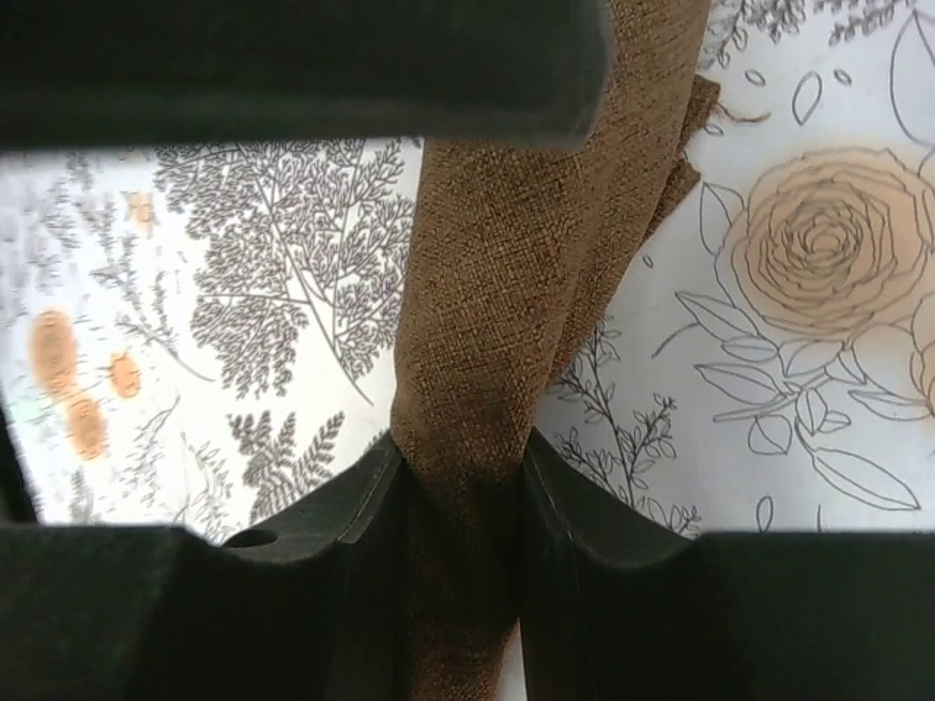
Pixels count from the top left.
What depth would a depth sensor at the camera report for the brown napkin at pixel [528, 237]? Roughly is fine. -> About 4 inches
